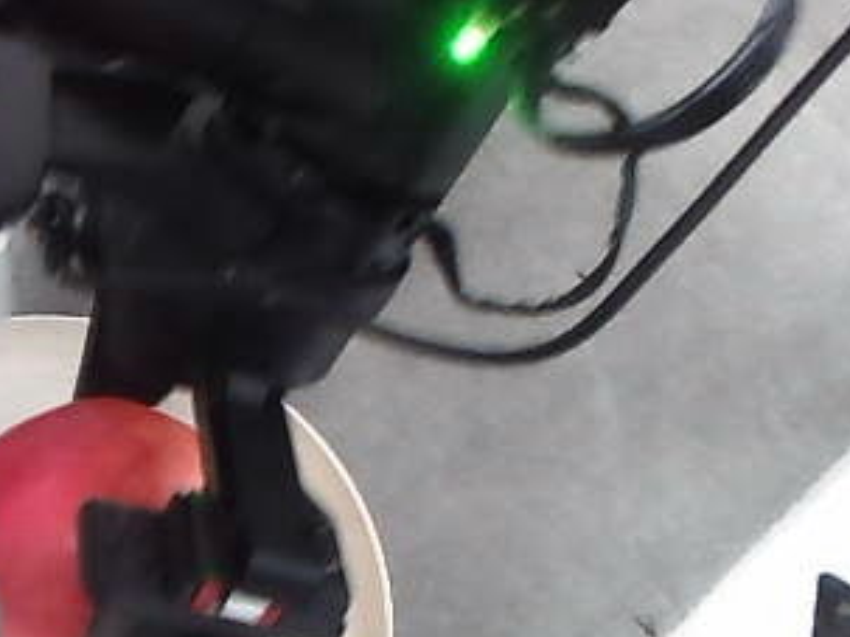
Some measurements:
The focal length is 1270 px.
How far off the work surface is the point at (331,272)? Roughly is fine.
Its height is 0.18 m.
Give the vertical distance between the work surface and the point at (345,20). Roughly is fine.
Its height is 0.24 m.
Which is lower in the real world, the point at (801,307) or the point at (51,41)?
It's the point at (801,307).
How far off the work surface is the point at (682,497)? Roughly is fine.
It's 0.00 m up.
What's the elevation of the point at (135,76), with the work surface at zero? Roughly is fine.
Its height is 0.21 m.
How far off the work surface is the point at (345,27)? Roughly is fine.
It's 0.24 m up.
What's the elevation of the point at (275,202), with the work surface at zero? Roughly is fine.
It's 0.20 m up.
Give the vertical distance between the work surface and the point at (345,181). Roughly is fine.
It's 0.20 m up.
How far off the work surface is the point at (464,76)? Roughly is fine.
It's 0.23 m up.
